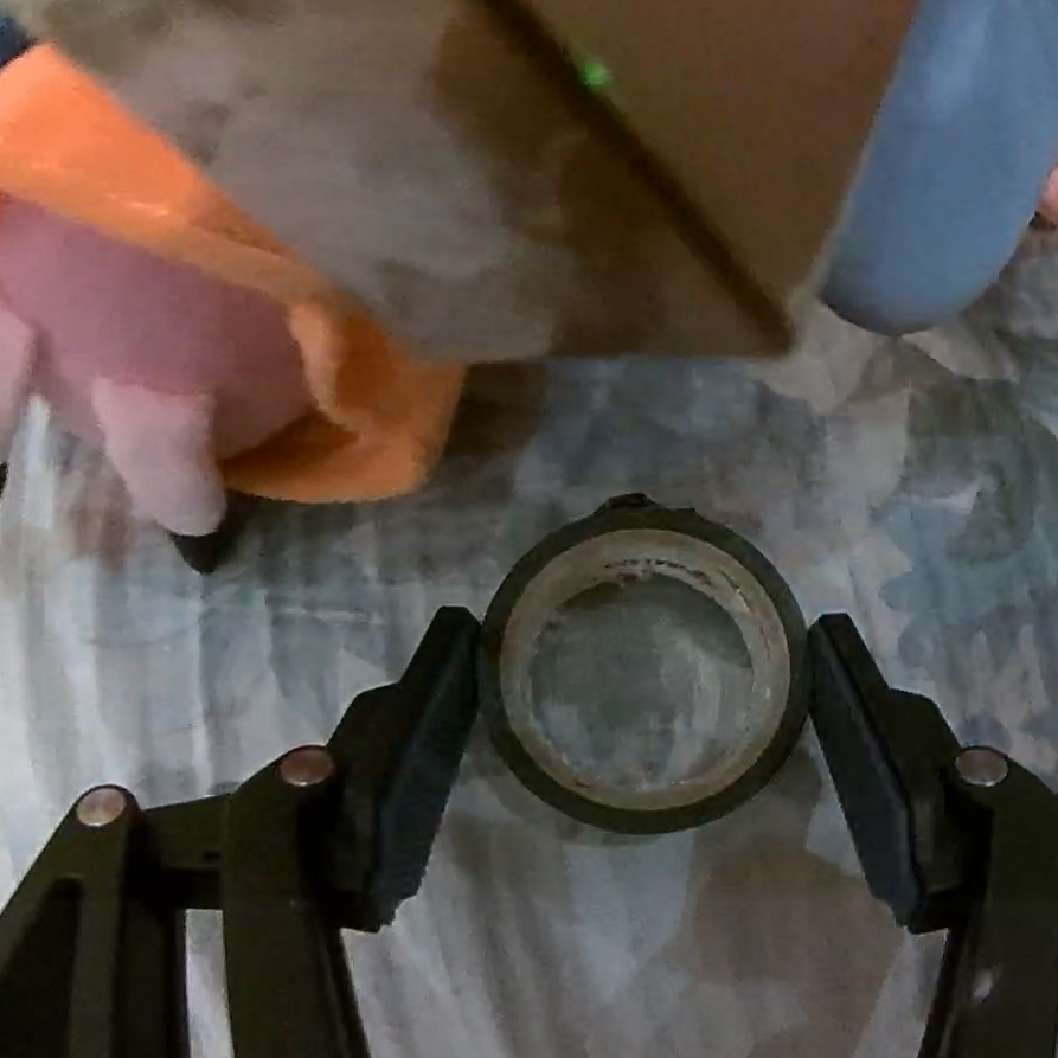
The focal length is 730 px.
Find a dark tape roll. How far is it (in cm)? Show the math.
Location: (628, 539)
Opposite edges: (497, 748), (789, 592)
Size in pixels = √((789 - 497)² + (748 - 592)²) = 331 px
Physical size ≈ 5.2 cm
Depth = focal length × physical size / size in pixels = 730 × 5.2 / 331 = 11.5 cm
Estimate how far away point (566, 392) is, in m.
0.139
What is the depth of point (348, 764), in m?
0.073
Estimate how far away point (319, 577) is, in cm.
12.1
